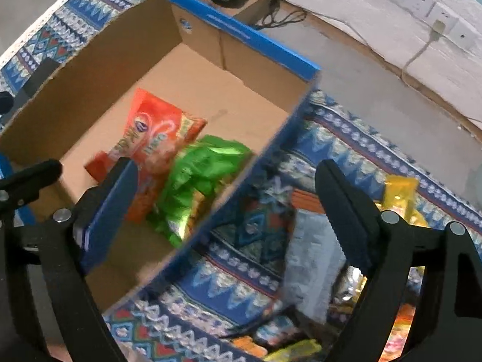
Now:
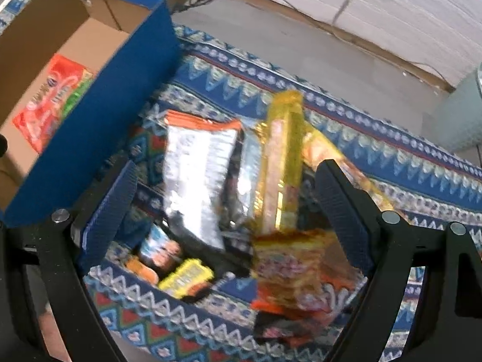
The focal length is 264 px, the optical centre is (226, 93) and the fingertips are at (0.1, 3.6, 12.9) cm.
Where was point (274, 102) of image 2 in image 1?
[389, 184]
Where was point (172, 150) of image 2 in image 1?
[300, 236]
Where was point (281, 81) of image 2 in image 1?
[396, 161]
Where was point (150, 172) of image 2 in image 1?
[263, 251]
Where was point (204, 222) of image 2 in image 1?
[319, 304]
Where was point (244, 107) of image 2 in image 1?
[359, 184]
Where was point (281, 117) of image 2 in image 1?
[400, 204]
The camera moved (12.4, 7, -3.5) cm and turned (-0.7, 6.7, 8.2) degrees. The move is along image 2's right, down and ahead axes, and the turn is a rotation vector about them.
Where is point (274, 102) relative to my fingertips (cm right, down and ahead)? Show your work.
Match in image 1: (389, 184)
Lens distortion: too large to triangulate
Depth by eye ≈ 31.8 cm
Right of the camera = (x − centre x) × depth / focal length = (274 − 226) × 31.8 / 264 = 5.8 cm
Down from the camera = (y − centre y) × depth / focal length = (102 − 93) × 31.8 / 264 = 1.1 cm
Offset = (right, down, depth) − fingertips = (5.8, 1.1, 31.8) − (0.1, 3.6, 12.9) = (5.7, -2.5, 18.9) cm
Is that point where the fingertips would close? no
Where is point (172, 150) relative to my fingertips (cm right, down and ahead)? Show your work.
Match in image 1: (300, 236)
Lens distortion: too large to triangulate
Depth by eye ≈ 27.5 cm
Right of the camera ≈ -5.8 cm
Down from the camera ≈ 6.1 cm
Offset = (right, down, depth) − fingertips = (-5.8, 6.1, 27.5) − (0.1, 3.6, 12.9) = (-5.9, 2.5, 14.6) cm
Is that point where the fingertips would close? no
